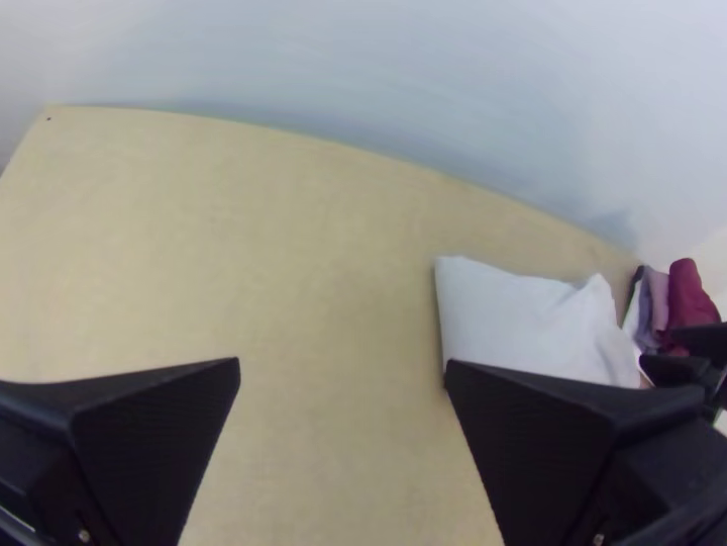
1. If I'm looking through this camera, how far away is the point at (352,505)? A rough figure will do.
The depth is 25 cm.
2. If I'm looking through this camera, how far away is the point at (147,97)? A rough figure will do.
The depth is 34 cm.
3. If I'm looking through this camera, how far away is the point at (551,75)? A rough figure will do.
The depth is 33 cm.
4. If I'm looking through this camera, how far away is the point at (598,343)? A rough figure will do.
The depth is 34 cm.
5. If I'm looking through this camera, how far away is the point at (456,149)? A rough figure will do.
The depth is 46 cm.
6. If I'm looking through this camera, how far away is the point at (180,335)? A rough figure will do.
The depth is 26 cm.
